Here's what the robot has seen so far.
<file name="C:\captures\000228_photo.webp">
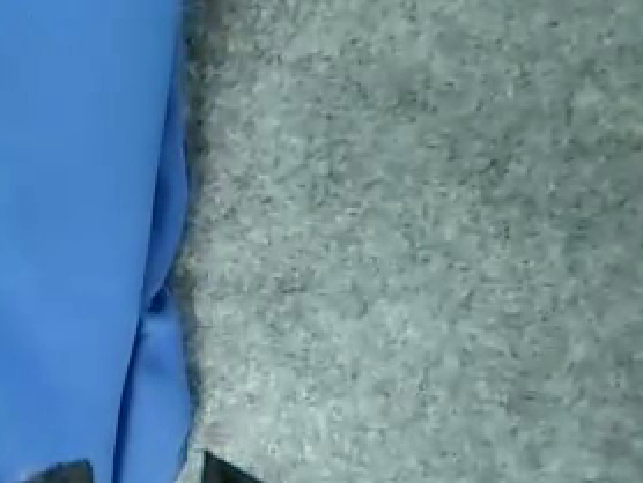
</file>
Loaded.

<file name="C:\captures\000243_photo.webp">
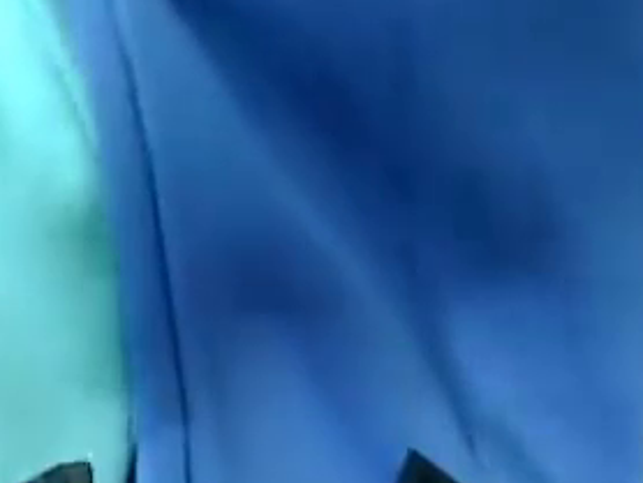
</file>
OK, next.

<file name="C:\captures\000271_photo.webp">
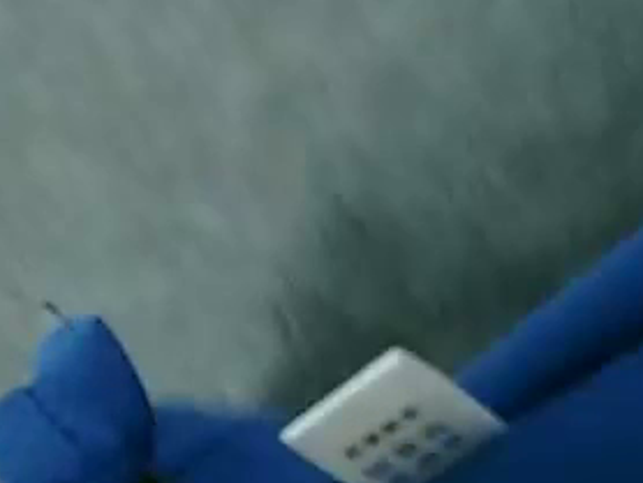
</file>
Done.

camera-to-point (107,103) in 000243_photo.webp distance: 11.4 centimetres
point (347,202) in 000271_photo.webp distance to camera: 32.3 centimetres
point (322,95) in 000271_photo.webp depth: 34.2 centimetres
